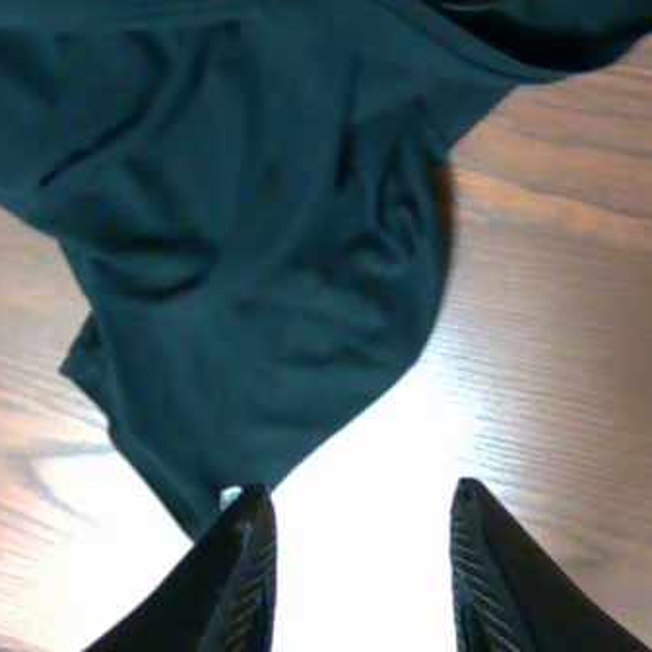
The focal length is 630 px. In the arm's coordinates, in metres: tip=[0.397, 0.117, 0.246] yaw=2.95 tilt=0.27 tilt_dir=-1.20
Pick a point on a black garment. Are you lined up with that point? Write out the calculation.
Black garment: pixel (206, 107)
Going straight down, the gripper lands at: (428, 274)
Gap right in the image: about -0.120 m
Gap up in the image: about 0.087 m
Image right, in the arm's axes = (cos(yaw), sin(yaw)) = (cos(2.95), sin(2.95)) = (-0.982, 0.190)
Image up, in the arm's axes = (-sin(yaw), cos(yaw)) = (-0.190, -0.982)
Move = gap right * image right + gap up * image up = -0.120 * (-0.982, 0.190) + 0.087 * (-0.190, -0.982) = (0.101, -0.108) m
Goal = tip + move = (0.397, 0.117) + (0.101, -0.108) = (0.498, 0.009) m
Distance to move = sqrt(0.101^2 + (-0.108)^2) = 0.148 m
Lined up (within 0.02 m)? 0.148 >= 0.02, so no
